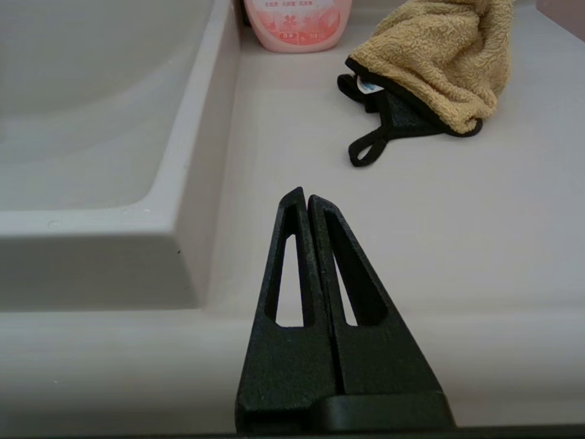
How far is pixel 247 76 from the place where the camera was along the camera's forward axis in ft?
1.272

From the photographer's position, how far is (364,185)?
276 millimetres

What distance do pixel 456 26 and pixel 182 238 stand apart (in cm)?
24.8

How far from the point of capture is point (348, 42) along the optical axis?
1.445ft

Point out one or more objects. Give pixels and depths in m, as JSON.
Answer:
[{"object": "bench", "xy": [475, 244], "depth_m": 0.239}]

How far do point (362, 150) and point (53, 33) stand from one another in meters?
0.330

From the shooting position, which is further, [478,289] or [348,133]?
[348,133]

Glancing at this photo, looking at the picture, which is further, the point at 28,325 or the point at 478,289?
the point at 478,289

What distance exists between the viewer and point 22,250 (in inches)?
6.74

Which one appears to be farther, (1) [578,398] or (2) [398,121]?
(2) [398,121]

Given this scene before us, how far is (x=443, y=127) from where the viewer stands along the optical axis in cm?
31.4

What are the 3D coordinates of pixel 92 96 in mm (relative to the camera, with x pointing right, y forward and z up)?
(-208, 402, 128)

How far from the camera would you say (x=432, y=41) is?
0.293 meters

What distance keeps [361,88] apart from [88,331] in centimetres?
26.7

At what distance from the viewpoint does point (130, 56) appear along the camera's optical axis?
386mm

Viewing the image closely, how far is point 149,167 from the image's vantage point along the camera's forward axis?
31.3 centimetres

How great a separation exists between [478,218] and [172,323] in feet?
0.641

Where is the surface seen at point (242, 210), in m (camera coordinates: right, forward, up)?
(-0.034, 0.260, 0.006)
